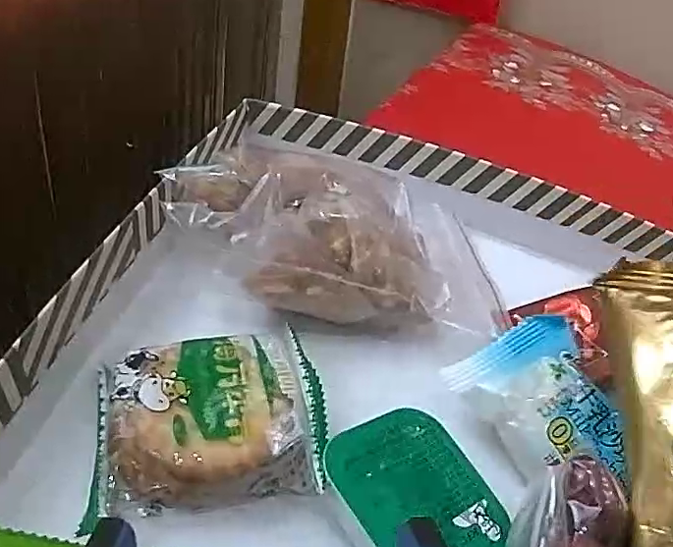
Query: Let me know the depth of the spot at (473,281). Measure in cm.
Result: 24.0 cm
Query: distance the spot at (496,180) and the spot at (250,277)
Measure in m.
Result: 0.132 m
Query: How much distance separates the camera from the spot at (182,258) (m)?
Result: 0.231 m
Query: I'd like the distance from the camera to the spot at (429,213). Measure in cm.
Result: 27.1 cm
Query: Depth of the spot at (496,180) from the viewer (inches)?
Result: 10.6 in
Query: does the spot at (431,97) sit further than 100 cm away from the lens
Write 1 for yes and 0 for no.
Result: 0
